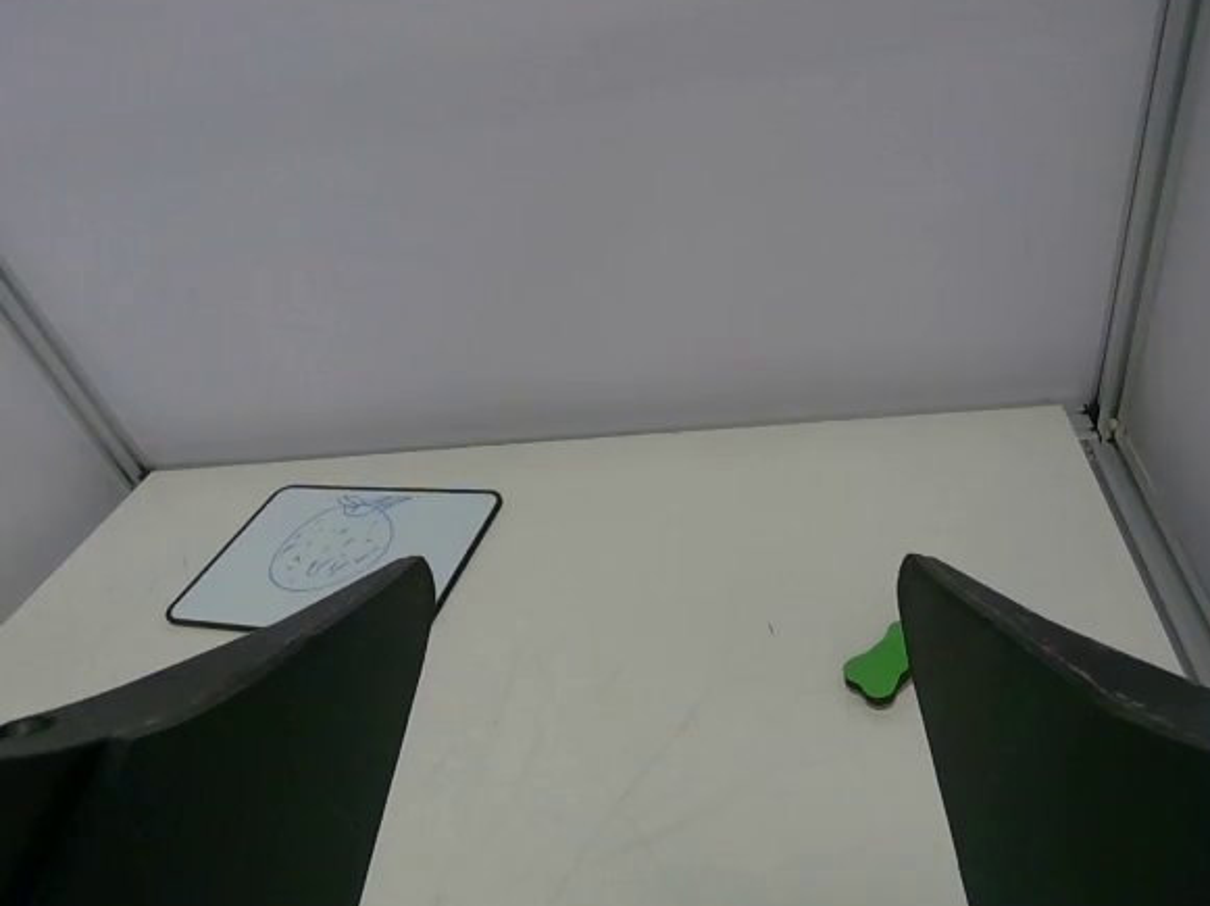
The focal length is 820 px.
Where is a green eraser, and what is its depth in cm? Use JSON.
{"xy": [877, 673], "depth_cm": 59.6}
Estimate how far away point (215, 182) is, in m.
0.82
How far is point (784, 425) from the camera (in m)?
0.89
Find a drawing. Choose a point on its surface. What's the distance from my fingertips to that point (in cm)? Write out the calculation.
Where the fingertips would meet: at (661, 578), depth ≈ 14.9 cm
Drawing: at (340, 542), depth ≈ 85.9 cm
Ahead = object depth - fingertip depth = 85.9 - 14.9 = 71.0 cm
Right of the fingertips ≈ -34.7 cm
Down from the fingertips ≈ 4.7 cm
Distance = √(ahead² + right² + down²) = √(71.0² + (-34.7)² + 4.7²) = 79.2 cm
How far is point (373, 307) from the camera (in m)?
0.89
